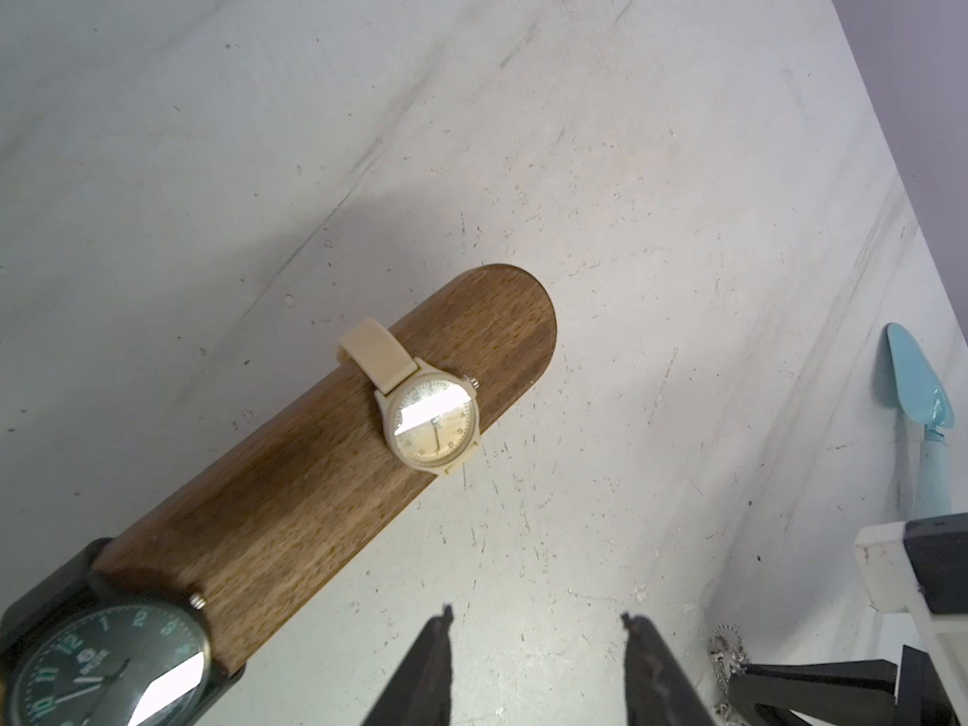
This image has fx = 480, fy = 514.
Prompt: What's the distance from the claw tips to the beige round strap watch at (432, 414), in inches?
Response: 3.4 inches

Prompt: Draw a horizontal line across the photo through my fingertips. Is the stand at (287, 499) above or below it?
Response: Above

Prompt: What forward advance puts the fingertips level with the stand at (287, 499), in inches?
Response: 2.1 inches

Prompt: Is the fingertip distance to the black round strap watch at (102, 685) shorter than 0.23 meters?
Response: Yes

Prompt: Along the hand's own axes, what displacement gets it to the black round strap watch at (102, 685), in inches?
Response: Left: 4.4 inches, then down: 1.3 inches, then forward: 0.5 inches

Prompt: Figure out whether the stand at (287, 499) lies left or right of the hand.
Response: Left

